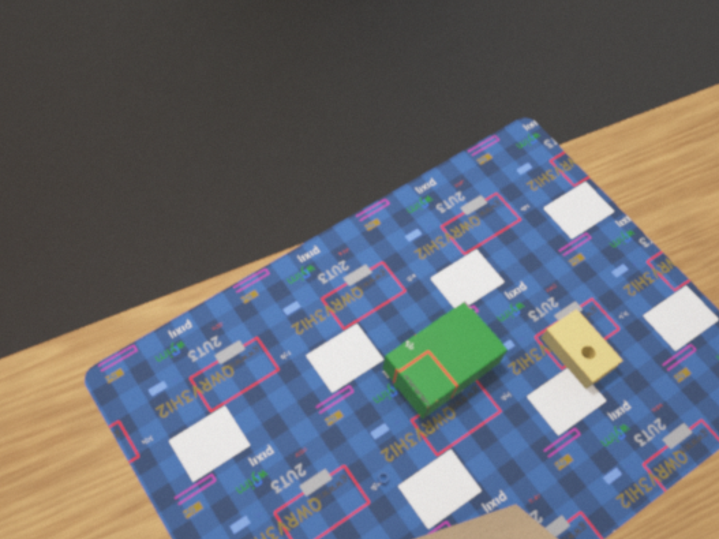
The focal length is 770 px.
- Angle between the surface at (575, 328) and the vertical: 90 degrees
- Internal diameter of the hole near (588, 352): 1.4 centimetres
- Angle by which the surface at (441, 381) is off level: 0 degrees
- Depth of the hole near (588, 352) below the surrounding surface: 2.1 centimetres
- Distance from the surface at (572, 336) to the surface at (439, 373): 13.8 centimetres
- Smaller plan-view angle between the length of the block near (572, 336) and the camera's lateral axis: 55 degrees
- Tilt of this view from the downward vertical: 28 degrees
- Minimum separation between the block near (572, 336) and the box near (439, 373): 5.0 centimetres
